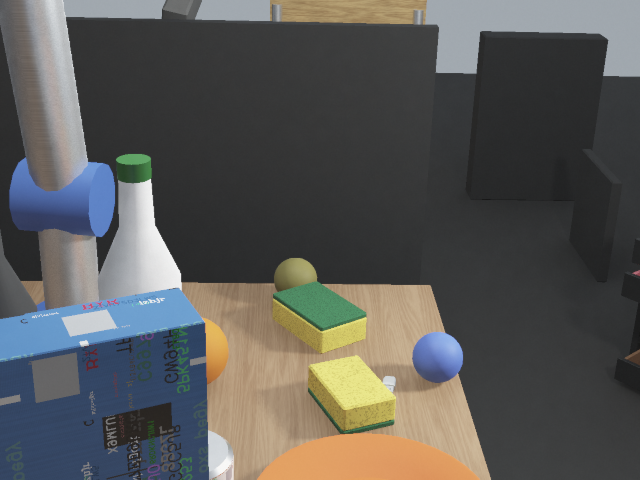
Q1. the ball at <293, 274> or the point at <581, 93> nearer to camera
Options: the ball at <293, 274> | the point at <581, 93>
A1. the ball at <293, 274>

Q2. what depth is the sponge at <319, 316> at
Options: 79.3 centimetres | 115.0 centimetres
A2. 115.0 centimetres

Q3. Depth of the point at <40, 85> from the viewer?
Options: 171.7 centimetres | 97.7 centimetres
A3. 97.7 centimetres

Q4. Tell me which of the point at <427, 346> and the point at <333, 206> sits nearer to the lens.
Options: the point at <333, 206> | the point at <427, 346>
A4. the point at <427, 346>

